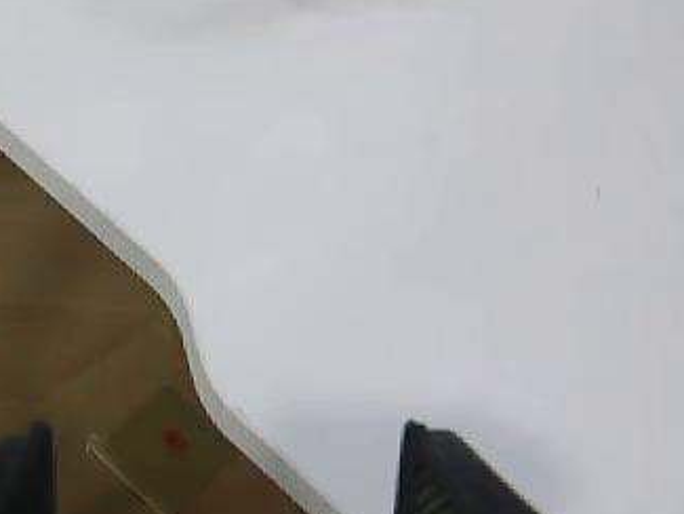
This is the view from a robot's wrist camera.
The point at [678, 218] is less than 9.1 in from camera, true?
no
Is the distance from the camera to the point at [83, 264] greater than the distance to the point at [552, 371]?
yes
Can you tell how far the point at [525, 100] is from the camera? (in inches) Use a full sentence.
From the viewpoint of this photo, the point at [525, 100] is 19.1 in away.
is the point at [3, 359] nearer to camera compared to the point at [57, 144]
no
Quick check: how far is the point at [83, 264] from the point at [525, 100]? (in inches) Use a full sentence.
The distance separating the point at [83, 264] and the point at [525, 100] is roughly 39.1 in.
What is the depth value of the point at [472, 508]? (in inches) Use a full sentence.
From where the picture was taken, the point at [472, 508] is about 3.9 in away.
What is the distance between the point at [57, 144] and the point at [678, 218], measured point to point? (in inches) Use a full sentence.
Between the point at [57, 144] and the point at [678, 218], the distance is 10.4 in.
